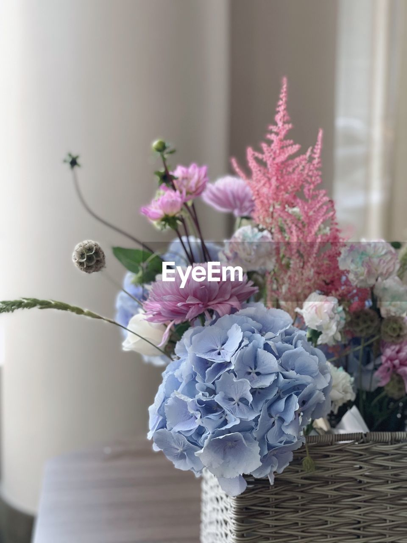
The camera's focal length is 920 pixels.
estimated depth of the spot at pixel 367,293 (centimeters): 88
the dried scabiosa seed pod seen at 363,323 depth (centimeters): 87
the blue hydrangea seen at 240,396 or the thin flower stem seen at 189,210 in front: blue hydrangea
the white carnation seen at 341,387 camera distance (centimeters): 85
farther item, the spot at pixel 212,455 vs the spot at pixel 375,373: spot at pixel 375,373
